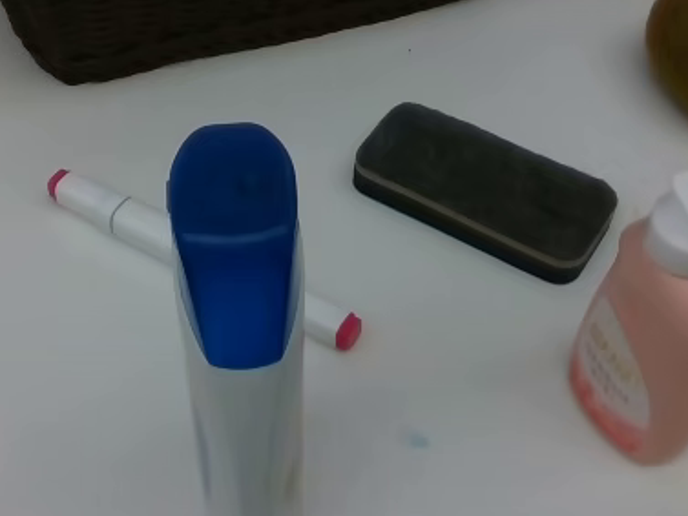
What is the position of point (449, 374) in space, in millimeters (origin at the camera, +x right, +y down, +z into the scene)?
(41, 45, 428)

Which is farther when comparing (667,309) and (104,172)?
(104,172)

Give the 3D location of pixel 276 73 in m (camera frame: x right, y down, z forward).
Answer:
(-0.032, -0.087, 0.525)

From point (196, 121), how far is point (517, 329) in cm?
17.5

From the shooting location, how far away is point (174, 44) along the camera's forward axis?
0.498 meters

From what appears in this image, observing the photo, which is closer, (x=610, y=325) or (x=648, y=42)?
(x=610, y=325)

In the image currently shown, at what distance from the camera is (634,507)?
396 mm

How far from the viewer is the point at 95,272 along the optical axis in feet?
1.478

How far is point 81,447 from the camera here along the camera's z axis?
399mm

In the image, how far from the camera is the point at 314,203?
48.0 centimetres

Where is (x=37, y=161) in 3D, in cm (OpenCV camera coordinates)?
(-13.5, -4.2, 48.3)

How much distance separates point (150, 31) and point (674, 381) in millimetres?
264

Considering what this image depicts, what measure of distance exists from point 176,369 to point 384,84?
182mm

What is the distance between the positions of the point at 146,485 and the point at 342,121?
19.8 centimetres

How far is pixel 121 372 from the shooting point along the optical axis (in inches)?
16.54

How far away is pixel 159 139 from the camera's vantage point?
49.4 centimetres

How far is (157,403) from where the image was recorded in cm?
41.2

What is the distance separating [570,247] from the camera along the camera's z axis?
45.3 centimetres

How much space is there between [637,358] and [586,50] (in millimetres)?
223

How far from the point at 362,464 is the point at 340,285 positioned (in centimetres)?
8.2

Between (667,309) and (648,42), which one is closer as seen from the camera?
(667,309)
